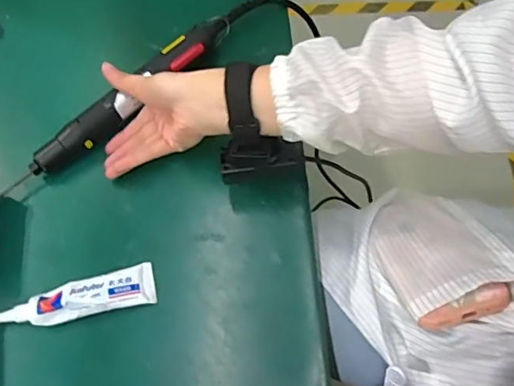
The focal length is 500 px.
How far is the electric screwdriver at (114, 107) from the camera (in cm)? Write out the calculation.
Opposite edges: (2, 196), (226, 21)
True span parallel to the image plane ≈ 30.0 cm
Span in the image = √((226 - 2)² + (196 - 21)²) = 284 px
Distance from the camera = focal length × true span / span in the image = 500 × 30.0 / 284 = 52.8 cm
